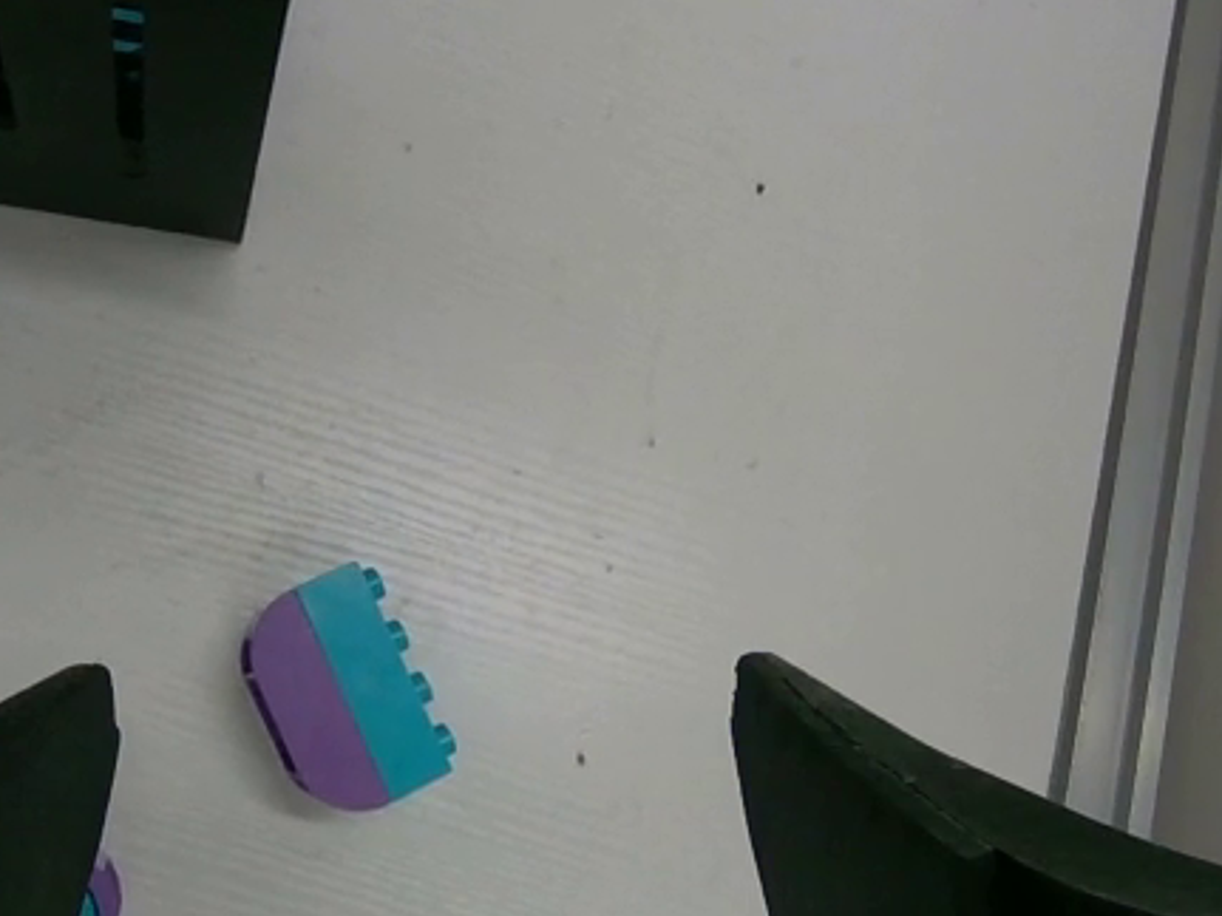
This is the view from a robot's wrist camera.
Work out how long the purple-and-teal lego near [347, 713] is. 6.2 cm
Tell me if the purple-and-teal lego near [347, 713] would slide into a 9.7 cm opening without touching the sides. Yep
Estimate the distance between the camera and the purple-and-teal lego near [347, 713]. 29.9 cm
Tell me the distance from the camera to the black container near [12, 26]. 23.6 cm
